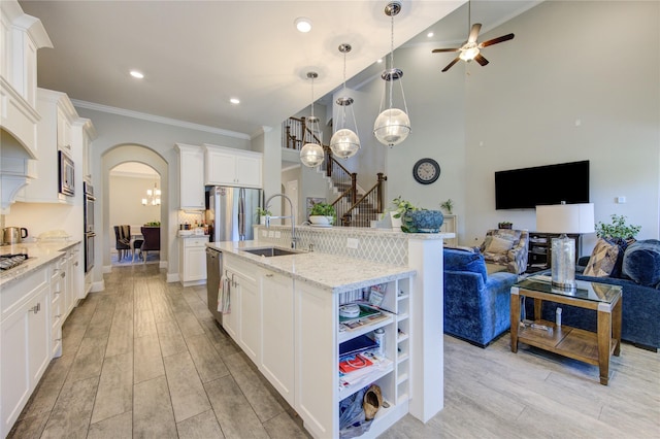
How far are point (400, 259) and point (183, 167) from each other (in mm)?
4635

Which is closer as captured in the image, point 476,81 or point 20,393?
point 20,393

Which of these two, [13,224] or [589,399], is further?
[13,224]

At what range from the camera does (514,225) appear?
5.73 m

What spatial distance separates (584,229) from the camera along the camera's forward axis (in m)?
2.35

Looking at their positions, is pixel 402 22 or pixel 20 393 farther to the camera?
pixel 402 22

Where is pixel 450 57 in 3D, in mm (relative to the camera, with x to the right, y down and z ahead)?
(2905, -3927, 6508)

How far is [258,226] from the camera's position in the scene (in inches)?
147

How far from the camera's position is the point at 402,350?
5.50ft

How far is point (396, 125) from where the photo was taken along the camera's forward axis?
2.54 m

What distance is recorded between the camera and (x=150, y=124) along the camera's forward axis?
4.90 metres

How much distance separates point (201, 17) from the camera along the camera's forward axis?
2.50m

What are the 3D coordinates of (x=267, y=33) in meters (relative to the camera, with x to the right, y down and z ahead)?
(-0.63, -1.89, 2.73)

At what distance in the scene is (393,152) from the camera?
23.7 feet

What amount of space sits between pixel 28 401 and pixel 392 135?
3404mm

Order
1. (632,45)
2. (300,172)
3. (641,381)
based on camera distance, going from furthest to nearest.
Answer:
1. (300,172)
2. (632,45)
3. (641,381)

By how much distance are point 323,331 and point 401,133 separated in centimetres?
200

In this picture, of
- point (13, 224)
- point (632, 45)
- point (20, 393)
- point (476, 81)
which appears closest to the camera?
point (20, 393)

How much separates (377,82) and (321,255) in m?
7.14

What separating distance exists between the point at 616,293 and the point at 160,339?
4180 mm

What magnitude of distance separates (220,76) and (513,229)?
19.8 ft

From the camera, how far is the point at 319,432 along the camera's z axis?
1.41 metres

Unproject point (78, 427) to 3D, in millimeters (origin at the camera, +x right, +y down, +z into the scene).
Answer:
(-1493, 1236, 1601)
